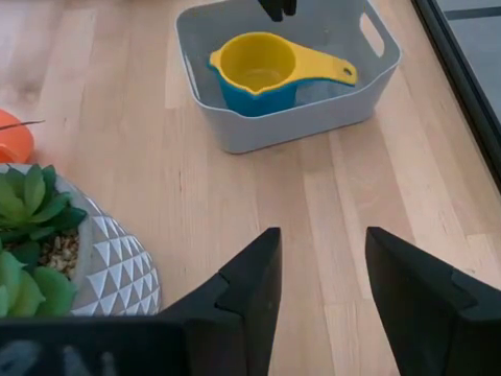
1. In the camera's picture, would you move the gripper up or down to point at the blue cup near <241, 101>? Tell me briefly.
Up, toward the blue cup near <241, 101>.
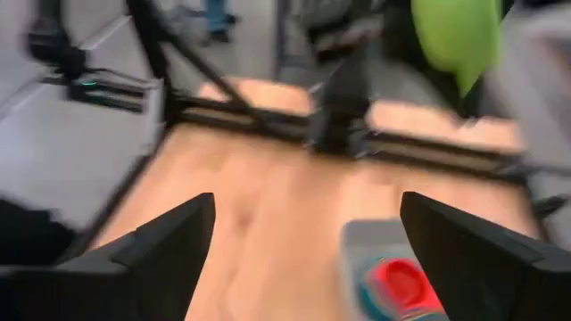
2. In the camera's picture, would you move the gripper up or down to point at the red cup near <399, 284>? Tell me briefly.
Down, toward the red cup near <399, 284>.
